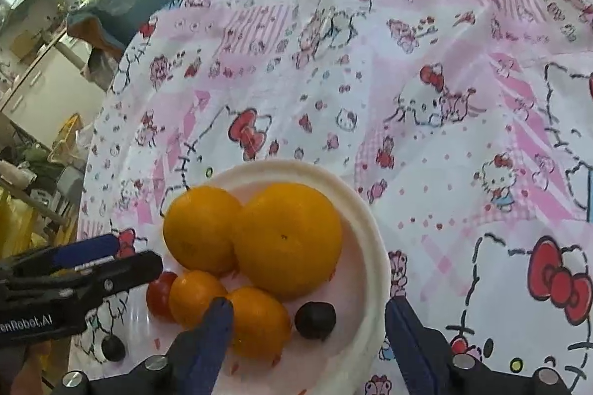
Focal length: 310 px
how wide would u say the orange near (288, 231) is 6.3 centimeters
